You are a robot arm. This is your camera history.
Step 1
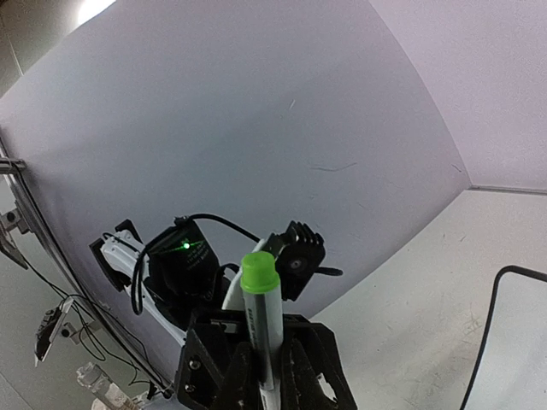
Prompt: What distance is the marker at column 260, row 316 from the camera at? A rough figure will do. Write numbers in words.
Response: seventy-nine millimetres

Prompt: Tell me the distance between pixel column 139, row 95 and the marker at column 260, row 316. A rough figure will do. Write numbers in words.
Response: six hundred seventy-four millimetres

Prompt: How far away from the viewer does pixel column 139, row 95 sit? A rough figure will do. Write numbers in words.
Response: six hundred twelve millimetres

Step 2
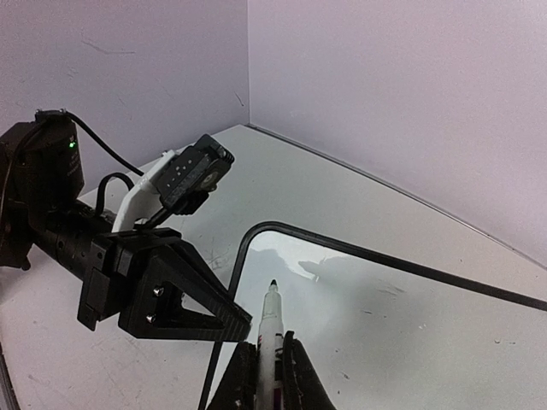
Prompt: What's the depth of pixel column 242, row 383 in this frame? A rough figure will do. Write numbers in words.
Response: sixty-eight millimetres

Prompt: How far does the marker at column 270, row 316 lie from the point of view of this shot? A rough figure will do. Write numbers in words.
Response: one hundred seven millimetres

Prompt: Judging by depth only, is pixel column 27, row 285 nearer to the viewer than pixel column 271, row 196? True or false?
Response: true

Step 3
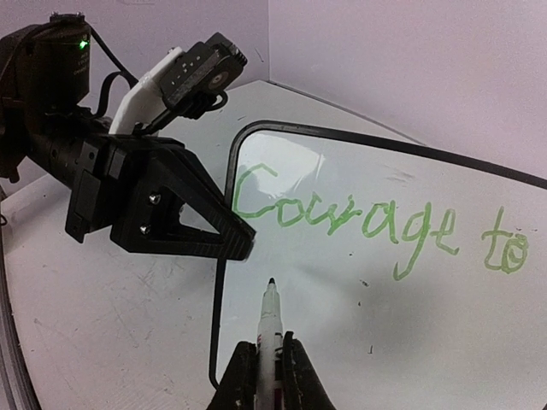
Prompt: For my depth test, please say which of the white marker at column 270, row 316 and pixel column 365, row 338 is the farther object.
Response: pixel column 365, row 338

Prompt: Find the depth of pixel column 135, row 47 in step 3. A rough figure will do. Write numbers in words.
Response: five hundred seven millimetres

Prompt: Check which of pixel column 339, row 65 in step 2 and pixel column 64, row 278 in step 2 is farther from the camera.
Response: pixel column 339, row 65 in step 2

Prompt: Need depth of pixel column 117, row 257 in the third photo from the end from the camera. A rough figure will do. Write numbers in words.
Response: four hundred twenty-one millimetres

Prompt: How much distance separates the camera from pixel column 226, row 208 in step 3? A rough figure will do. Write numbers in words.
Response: one hundred seventy-six millimetres

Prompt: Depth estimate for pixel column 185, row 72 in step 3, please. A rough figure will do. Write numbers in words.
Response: one hundred fifty-six millimetres

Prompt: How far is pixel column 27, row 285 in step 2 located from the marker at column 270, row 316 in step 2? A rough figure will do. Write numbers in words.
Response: four hundred fifty-nine millimetres

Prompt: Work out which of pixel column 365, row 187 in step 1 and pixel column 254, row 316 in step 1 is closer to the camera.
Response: pixel column 254, row 316 in step 1

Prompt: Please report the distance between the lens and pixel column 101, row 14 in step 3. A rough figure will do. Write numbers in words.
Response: four hundred twenty millimetres

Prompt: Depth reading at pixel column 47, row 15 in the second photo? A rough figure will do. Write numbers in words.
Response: three hundred forty-five millimetres

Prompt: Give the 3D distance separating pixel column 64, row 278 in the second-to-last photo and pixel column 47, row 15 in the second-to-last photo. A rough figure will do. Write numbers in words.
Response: four hundred fifty-seven millimetres

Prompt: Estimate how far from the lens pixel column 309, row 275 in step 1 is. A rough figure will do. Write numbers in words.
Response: one hundred ninety-five millimetres

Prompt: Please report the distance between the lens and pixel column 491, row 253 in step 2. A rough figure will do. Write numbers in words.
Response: four hundred eight millimetres

